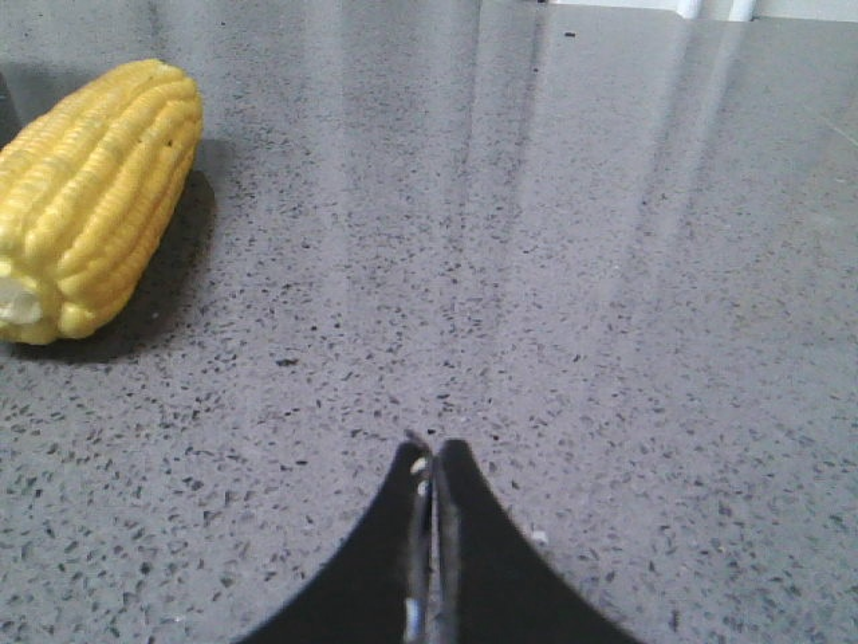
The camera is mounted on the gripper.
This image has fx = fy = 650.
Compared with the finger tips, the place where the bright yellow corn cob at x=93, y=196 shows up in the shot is higher.
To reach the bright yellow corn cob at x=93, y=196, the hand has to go left.
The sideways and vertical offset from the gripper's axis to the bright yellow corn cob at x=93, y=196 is 95mm left and 35mm up.
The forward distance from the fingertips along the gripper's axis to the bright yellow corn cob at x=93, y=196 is 88mm.
